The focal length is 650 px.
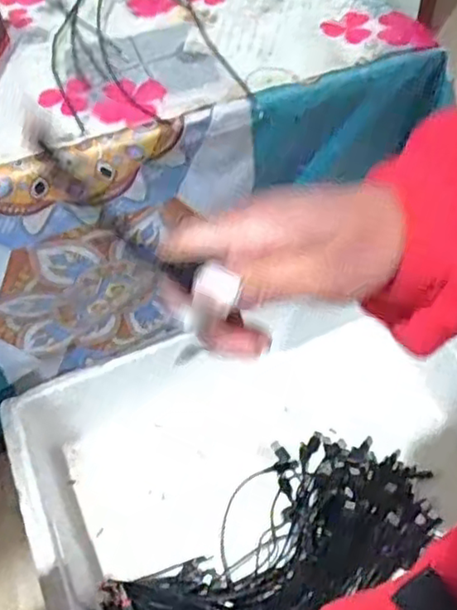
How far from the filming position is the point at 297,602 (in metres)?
0.755

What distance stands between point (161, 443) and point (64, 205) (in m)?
0.451

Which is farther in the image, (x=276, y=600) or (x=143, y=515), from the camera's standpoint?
(x=143, y=515)

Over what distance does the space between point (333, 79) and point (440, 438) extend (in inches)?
20.82

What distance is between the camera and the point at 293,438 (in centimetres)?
91.9

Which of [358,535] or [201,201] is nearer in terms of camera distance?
[201,201]

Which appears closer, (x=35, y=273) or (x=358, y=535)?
(x=35, y=273)

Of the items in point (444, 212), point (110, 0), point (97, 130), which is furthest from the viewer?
point (110, 0)

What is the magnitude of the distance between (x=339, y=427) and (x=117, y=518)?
1.075ft

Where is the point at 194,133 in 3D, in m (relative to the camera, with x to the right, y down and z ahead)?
(-0.030, -0.150, 0.571)

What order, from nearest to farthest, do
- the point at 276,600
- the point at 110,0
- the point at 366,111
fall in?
the point at 366,111 → the point at 110,0 → the point at 276,600

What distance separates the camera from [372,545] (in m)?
0.808

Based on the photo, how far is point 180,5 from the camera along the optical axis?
2.111 ft

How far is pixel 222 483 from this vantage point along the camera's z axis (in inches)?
35.39

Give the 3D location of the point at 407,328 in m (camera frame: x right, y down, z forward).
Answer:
(0.093, 0.012, 0.339)

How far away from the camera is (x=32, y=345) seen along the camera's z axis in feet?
2.481

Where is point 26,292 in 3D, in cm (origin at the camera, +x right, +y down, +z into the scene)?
(-20.3, -1.3, 65.7)

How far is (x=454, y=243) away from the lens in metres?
0.298

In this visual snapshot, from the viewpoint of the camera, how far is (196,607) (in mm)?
717

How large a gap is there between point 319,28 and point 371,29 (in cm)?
4.9

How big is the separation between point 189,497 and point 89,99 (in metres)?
0.550

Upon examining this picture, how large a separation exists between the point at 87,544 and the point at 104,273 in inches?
15.72

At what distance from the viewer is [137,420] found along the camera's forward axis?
0.956 m
